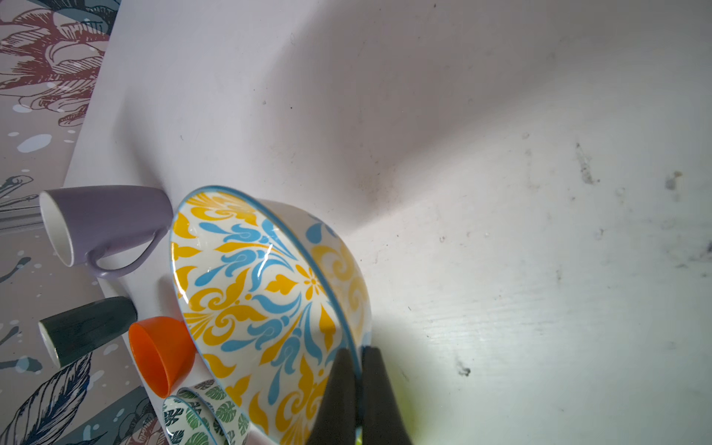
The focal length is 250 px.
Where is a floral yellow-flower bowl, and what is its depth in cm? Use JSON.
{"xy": [270, 286], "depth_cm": 14.8}
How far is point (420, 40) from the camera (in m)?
0.16
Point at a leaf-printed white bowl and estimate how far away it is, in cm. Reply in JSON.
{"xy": [231, 425], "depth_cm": 30.6}
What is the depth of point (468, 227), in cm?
16.4
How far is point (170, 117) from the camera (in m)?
0.30
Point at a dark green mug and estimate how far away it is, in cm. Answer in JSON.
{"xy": [80, 329], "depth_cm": 43.4}
